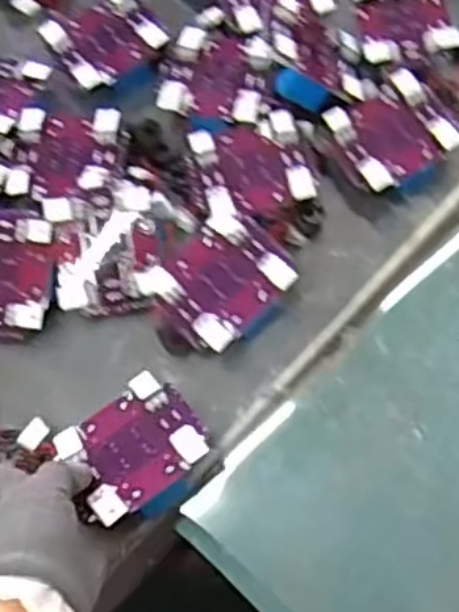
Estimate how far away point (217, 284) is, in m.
0.59
